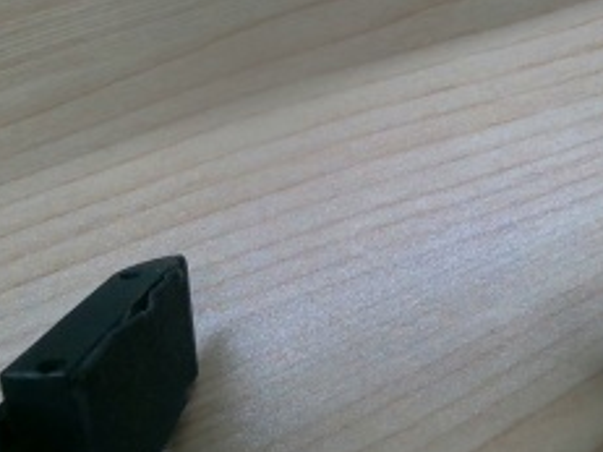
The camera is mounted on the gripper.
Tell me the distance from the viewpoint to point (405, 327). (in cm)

10.5 cm

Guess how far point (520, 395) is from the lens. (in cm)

9.6 cm

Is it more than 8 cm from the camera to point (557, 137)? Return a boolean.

true

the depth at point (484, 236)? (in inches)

4.5 in

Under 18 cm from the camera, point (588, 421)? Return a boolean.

true

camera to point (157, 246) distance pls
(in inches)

4.7 in

